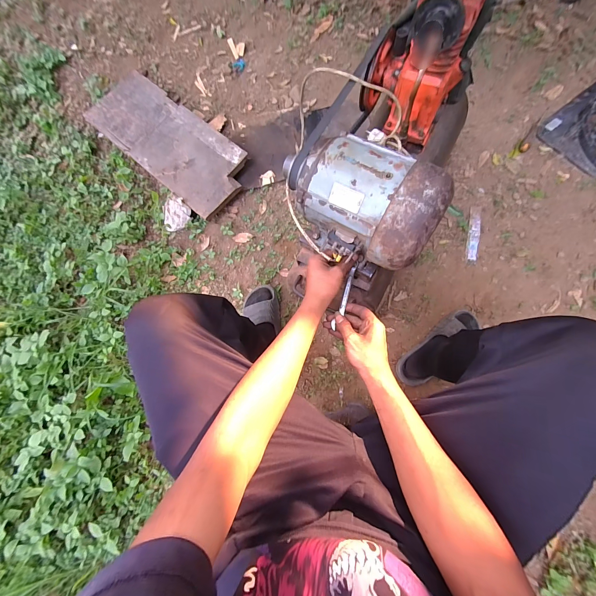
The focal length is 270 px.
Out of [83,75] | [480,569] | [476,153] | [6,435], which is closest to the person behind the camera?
[480,569]

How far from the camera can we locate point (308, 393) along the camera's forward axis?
2.648ft

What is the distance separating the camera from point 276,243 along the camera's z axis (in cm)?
93.4

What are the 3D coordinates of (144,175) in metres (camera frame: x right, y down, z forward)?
(-0.572, -0.454, 1.013)

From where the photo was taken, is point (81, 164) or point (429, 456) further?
point (81, 164)

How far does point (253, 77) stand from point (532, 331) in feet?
4.04

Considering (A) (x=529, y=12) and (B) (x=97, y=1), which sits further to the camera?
(B) (x=97, y=1)

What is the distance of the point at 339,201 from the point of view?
0.42m

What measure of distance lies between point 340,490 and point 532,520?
0.762 feet

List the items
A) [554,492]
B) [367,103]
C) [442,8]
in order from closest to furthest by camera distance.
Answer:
[554,492] < [442,8] < [367,103]

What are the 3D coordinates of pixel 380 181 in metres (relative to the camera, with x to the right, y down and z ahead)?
(0.121, -0.171, 0.398)

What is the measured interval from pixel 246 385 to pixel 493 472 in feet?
1.12

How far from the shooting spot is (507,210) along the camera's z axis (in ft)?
2.84

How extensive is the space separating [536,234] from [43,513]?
154.4cm

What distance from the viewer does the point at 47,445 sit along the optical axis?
2.389 feet

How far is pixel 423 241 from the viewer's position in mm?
395

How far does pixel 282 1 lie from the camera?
1.07 metres

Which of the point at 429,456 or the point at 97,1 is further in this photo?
the point at 97,1

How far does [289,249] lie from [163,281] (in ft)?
1.42

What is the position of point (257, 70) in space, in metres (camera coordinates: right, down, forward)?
(-0.157, -0.884, 1.057)

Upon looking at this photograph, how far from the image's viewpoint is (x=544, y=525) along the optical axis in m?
0.32

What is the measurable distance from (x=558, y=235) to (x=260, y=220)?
94.0cm

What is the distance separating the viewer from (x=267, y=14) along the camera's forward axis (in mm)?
1075
